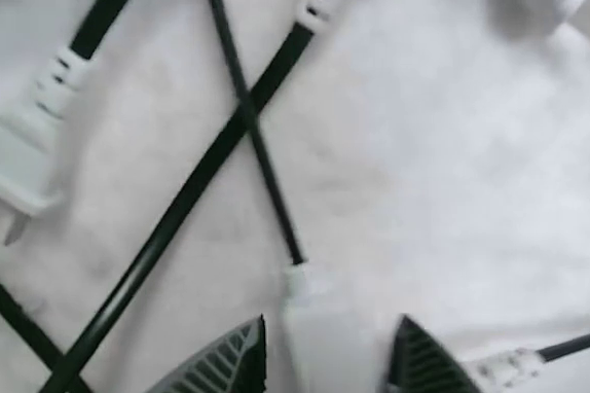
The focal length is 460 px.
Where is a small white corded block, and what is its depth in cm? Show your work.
Pixel: (500, 372)
Edges: (501, 353), (510, 386)
Size in pixels = sqrt((510 - 501)^2 + (386 - 353)^2) = 34 px
Physical size: about 1.1 cm
Distance from the camera = focal length * physical size / size in pixels = 460 * 1.1 / 34 = 14.9 cm
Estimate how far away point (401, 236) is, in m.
0.129
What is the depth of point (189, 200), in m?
0.123
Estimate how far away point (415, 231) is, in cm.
12.8
